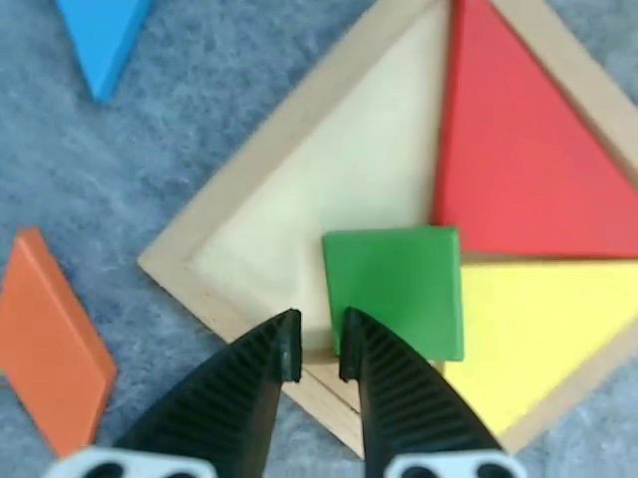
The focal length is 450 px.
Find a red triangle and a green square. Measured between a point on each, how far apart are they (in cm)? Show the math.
Red triangle: pixel (528, 184), depth ~ 11.7 cm
Green square: pixel (397, 274), depth ~ 11.8 cm
Gap in the image plane ~ 4.1 cm
Depth gap = 11.8 - 11.7 = 0.1 cm
Total distance = sqrt(gap in the image plane**2 + depth gap**2) = sqrt(4.1**2 + 0.1**2) = 4.1 cm
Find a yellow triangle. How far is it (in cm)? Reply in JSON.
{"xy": [536, 318], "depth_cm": 12.5}
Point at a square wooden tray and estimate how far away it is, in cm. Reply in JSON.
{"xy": [264, 211], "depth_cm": 12.4}
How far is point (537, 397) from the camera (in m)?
0.131
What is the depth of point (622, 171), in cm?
12.0
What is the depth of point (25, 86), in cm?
11.9
